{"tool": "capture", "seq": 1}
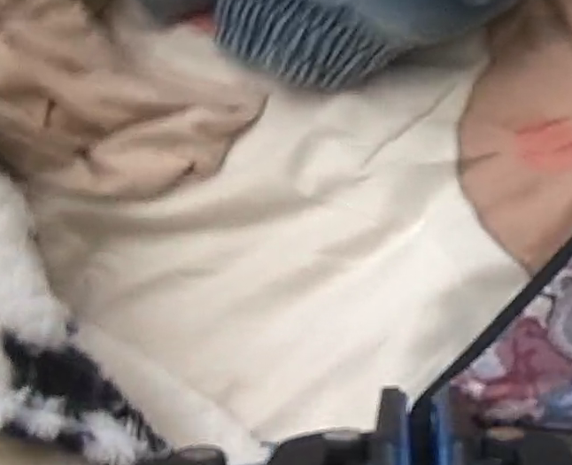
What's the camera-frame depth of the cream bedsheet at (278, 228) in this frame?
Estimated at 32.9cm.

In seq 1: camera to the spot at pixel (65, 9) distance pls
30.5cm, roughly.

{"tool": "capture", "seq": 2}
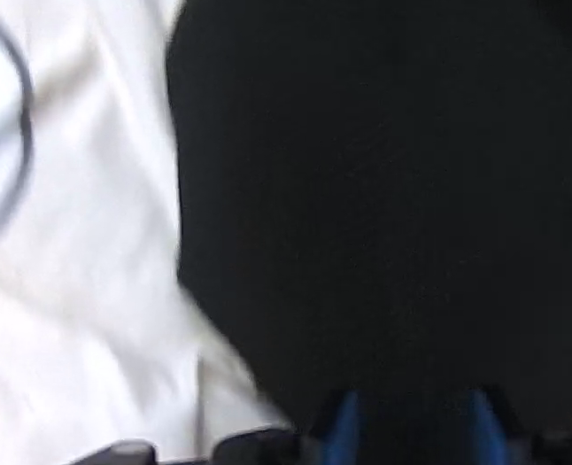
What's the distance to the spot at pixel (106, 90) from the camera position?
Estimated at 19.2cm.

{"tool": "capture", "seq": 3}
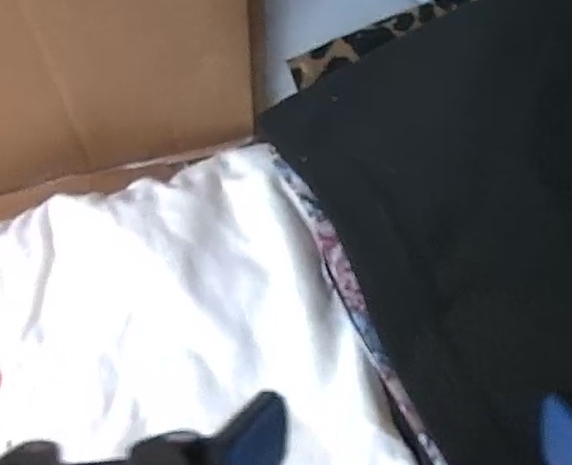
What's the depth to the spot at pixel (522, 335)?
It's 25.3cm away.

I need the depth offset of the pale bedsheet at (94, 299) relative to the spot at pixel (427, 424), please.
9.7cm behind.

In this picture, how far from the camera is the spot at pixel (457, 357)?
About 25.0cm.

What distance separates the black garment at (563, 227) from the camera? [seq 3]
I'd say 27.7cm.

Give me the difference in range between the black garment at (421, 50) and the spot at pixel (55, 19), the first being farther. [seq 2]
I'd say 6.0cm.

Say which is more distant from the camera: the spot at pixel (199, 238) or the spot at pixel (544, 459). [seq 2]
I think the spot at pixel (199, 238).

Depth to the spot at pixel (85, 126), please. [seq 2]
18.9cm, roughly.

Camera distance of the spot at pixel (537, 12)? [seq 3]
Around 34.7cm.

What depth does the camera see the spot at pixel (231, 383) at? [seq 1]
Somewhere near 31.8cm.

